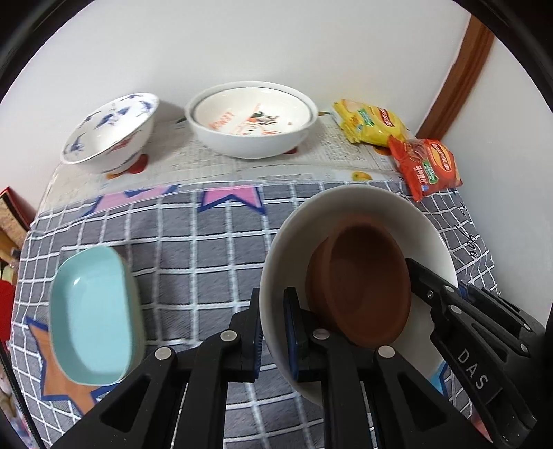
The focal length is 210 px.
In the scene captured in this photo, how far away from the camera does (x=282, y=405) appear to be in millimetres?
160

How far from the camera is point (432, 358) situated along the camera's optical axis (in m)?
0.088

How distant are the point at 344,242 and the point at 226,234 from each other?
154 millimetres

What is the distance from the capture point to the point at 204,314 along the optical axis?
194 millimetres

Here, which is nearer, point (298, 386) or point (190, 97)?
point (298, 386)

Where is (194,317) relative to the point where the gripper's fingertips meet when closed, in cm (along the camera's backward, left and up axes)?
(-6.0, 7.7, -4.2)

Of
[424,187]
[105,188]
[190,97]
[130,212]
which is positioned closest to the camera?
[130,212]

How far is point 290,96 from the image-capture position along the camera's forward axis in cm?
30.7

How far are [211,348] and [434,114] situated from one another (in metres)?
0.715

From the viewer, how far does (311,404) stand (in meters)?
0.163

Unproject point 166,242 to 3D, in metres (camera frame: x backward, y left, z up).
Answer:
(-0.222, 0.122, -0.003)

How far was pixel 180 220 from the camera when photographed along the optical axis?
0.230 metres

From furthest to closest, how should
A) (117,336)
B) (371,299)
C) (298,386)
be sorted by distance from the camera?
(117,336), (371,299), (298,386)

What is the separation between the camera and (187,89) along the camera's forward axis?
0.973ft

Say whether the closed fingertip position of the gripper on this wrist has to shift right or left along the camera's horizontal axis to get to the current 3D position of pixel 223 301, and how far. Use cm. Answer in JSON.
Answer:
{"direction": "left", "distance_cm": 4.9}

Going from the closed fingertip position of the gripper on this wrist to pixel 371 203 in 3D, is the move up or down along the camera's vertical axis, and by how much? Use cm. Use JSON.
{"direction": "up", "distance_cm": 5.7}

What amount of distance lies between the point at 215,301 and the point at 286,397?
0.121m

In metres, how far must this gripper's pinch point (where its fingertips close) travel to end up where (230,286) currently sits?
0.092

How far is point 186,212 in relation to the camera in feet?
0.761

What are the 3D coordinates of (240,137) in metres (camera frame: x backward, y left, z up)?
(-0.222, 0.038, 0.118)

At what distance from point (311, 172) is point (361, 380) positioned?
0.272 meters

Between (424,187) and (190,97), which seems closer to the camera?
(424,187)

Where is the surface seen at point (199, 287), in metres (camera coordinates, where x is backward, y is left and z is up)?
(-0.207, 0.076, -0.049)

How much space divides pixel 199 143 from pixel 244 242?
0.201 meters

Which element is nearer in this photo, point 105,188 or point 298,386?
point 298,386

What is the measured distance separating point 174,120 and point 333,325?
42.8cm

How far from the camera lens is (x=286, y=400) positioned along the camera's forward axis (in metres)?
0.163
